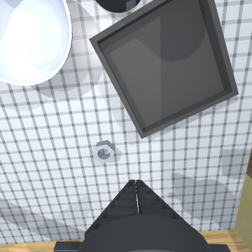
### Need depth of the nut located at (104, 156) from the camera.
About 273 millimetres

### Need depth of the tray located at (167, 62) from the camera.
About 224 millimetres

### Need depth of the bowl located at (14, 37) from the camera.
About 211 millimetres

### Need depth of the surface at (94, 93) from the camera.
About 242 millimetres

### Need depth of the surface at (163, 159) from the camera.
About 284 millimetres

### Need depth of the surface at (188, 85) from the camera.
About 236 millimetres

